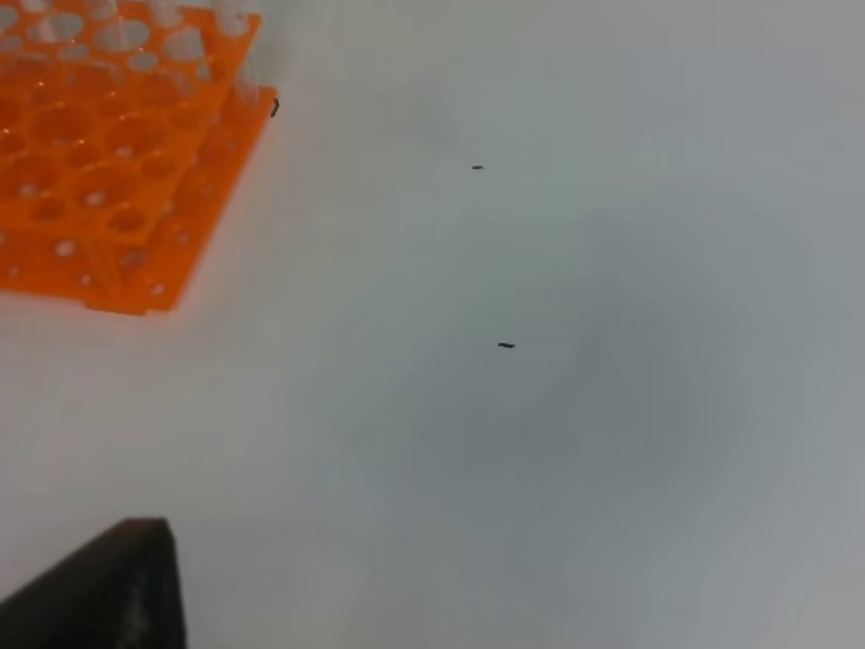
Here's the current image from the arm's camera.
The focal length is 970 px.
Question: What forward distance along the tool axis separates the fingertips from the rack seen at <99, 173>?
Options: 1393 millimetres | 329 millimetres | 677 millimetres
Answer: 329 millimetres

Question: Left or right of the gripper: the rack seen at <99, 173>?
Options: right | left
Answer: left

